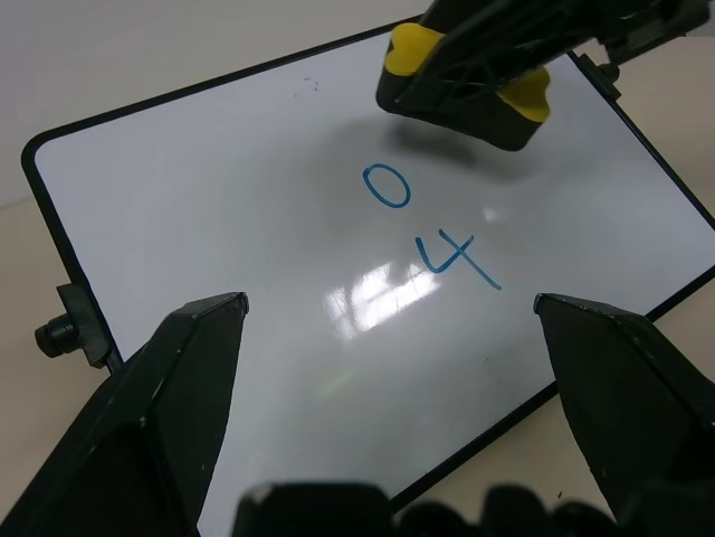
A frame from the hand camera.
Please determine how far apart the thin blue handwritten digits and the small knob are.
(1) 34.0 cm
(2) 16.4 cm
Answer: (2) 16.4 cm
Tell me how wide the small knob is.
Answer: 1.4 cm.
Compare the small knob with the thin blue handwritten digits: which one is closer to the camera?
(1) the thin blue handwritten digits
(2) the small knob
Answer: (2) the small knob
